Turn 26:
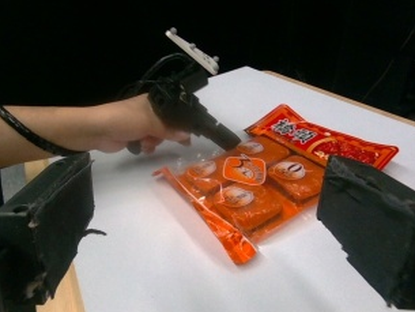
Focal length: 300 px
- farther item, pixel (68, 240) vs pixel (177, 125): pixel (177, 125)
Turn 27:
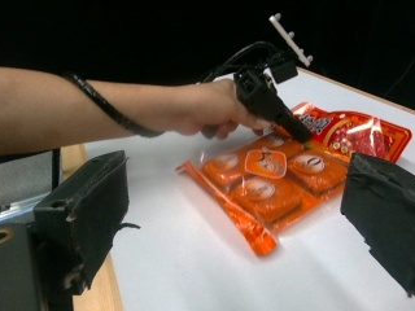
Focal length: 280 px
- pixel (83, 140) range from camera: 327mm
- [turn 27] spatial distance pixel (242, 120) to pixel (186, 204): 127mm
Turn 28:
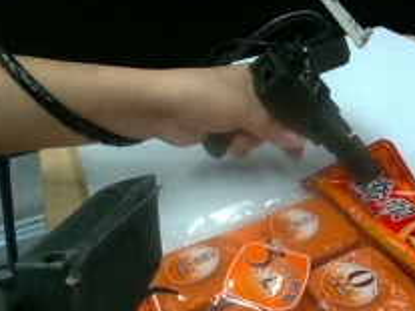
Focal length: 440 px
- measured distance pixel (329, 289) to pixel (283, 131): 134mm
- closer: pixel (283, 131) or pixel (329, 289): pixel (329, 289)
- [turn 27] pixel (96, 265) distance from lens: 75mm
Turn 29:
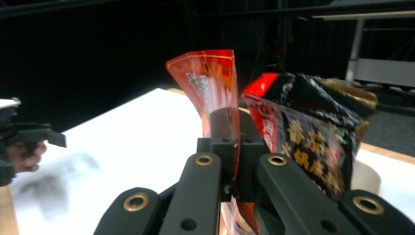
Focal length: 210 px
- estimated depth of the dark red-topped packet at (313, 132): 163mm
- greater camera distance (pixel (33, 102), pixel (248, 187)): pixel (33, 102)
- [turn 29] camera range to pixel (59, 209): 383mm
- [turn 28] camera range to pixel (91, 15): 1236mm
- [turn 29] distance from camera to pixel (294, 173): 65mm
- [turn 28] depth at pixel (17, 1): 1184mm
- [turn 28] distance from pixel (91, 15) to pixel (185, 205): 981mm
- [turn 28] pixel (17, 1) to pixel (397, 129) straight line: 1054mm
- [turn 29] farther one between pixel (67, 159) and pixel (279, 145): pixel (67, 159)
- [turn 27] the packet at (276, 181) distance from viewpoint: 340mm
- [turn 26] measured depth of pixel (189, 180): 370mm
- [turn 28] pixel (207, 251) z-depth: 318mm
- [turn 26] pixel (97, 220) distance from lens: 343mm
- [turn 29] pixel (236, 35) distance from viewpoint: 1542mm
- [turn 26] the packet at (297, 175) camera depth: 367mm
